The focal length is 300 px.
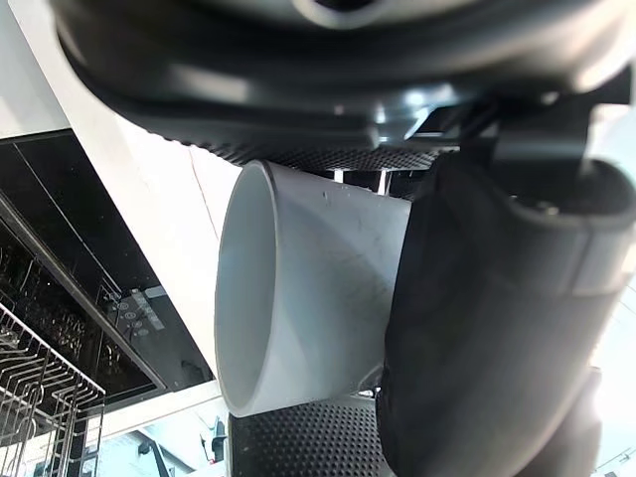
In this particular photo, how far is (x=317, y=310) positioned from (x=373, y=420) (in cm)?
8.0

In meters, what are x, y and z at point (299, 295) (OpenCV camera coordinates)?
(-0.007, 0.010, 0.070)

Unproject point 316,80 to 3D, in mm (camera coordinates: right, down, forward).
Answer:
(-2, -25, 43)

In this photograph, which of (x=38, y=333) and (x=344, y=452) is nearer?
(x=344, y=452)

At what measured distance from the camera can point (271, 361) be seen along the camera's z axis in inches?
2.81

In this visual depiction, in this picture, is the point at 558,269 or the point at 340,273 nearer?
the point at 558,269

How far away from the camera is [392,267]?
0.078 m

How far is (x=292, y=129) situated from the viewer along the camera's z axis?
52mm

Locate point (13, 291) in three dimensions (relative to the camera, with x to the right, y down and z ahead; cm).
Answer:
(-47.0, 5.7, 43.0)

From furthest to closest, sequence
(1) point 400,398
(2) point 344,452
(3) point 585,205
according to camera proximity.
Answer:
1. (2) point 344,452
2. (1) point 400,398
3. (3) point 585,205

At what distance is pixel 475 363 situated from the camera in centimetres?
5.1

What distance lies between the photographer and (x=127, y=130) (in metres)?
0.293

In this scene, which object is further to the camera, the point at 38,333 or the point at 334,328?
the point at 38,333

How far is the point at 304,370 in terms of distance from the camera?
76 millimetres

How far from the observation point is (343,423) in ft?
0.389

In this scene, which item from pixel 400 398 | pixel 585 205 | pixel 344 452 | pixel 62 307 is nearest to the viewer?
pixel 585 205

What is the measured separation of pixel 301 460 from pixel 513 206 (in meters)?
0.103

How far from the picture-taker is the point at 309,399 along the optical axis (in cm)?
8.6

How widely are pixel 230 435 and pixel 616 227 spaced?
12.5 cm

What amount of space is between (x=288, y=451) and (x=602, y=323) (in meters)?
0.099

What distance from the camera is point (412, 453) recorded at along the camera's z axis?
63 millimetres

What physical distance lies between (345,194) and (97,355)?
690 millimetres

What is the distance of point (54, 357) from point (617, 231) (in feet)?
2.443
